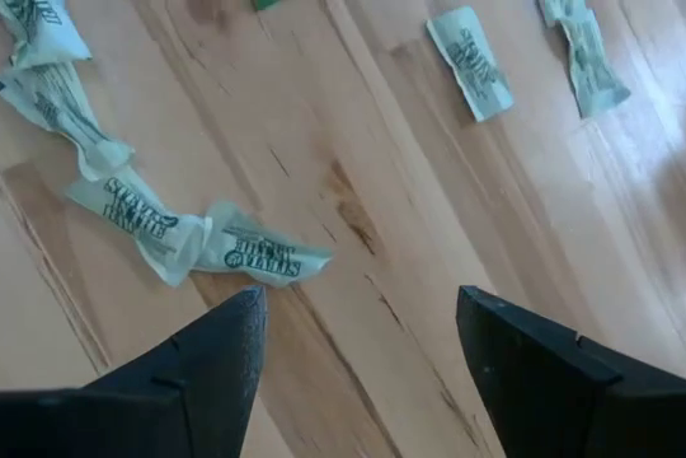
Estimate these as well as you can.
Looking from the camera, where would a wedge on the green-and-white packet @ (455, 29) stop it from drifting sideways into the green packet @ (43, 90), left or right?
left
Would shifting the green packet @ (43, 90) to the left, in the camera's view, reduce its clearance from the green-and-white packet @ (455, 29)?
no
